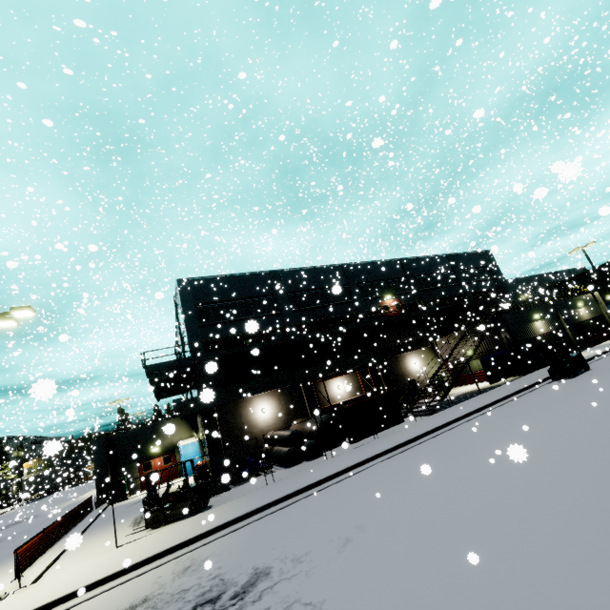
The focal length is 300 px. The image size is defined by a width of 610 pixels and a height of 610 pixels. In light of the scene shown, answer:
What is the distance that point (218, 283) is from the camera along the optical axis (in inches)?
1028

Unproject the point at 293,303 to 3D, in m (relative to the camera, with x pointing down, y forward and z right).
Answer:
(-0.13, 28.22, -1.10)

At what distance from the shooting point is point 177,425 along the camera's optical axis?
1103 inches

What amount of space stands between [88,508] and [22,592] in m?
13.7

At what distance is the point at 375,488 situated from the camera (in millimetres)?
10258

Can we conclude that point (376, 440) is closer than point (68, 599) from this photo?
No

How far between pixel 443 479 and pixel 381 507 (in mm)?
2167

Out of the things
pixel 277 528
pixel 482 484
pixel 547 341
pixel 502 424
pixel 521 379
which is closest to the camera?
pixel 482 484

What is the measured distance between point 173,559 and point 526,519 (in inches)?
386

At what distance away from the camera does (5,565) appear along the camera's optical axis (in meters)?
14.0

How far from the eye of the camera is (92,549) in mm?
12875

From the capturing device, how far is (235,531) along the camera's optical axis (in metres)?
10.3

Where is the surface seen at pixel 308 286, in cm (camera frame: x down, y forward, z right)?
(-179, 2939, 32)

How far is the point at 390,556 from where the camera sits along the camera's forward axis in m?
6.23

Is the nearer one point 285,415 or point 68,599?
point 68,599

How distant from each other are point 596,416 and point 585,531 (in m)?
7.58

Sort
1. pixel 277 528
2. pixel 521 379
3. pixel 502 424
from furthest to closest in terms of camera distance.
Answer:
pixel 521 379, pixel 502 424, pixel 277 528

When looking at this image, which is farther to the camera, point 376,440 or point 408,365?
point 408,365

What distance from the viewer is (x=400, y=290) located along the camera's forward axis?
33906 millimetres

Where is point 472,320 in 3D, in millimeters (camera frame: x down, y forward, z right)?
(1866, 36188, 19847)

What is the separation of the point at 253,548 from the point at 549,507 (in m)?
7.37

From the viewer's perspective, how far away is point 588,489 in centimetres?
644

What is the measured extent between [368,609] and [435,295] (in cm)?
3409
